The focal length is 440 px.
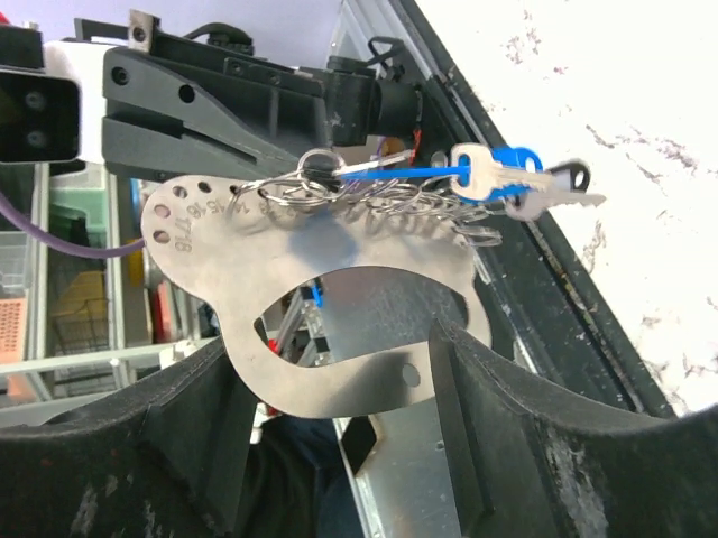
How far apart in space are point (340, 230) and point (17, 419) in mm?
2376

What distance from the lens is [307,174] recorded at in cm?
16.4

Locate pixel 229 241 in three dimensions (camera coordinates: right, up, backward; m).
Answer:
(-0.043, 0.010, -0.144)

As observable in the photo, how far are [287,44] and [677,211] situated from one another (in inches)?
25.22

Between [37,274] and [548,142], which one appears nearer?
[548,142]

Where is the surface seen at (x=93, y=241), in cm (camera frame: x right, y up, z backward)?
(-137.0, 15.7, -222.0)

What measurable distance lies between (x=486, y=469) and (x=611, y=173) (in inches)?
12.14

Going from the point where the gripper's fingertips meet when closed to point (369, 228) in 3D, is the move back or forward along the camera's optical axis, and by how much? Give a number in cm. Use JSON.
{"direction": "forward", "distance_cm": 1.8}

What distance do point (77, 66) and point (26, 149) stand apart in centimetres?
4.7

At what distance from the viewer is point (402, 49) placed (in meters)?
0.547

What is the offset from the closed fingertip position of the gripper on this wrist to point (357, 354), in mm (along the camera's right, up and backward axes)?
(-3, -118, -583)

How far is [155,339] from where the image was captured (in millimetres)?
2008

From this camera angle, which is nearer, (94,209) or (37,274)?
(37,274)

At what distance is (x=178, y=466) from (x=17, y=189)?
2757mm

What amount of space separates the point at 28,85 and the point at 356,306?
0.562 meters

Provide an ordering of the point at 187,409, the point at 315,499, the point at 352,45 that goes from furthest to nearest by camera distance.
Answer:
the point at 315,499 → the point at 352,45 → the point at 187,409

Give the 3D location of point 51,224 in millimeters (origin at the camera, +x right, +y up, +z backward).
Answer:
(-1584, 242, -2210)

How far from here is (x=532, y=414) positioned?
0.221 feet

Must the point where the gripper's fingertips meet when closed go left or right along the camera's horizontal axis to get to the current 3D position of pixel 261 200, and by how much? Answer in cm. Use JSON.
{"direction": "left", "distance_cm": 3.0}

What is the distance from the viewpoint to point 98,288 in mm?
2044

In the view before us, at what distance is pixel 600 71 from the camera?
1.057ft

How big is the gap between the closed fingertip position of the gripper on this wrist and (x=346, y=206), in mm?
48

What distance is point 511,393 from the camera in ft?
0.262

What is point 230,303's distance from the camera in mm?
133

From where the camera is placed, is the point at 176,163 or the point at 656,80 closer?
the point at 176,163

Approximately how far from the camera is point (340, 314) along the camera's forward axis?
78.5 cm

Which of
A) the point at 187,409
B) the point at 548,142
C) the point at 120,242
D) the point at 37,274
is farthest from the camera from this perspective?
the point at 120,242
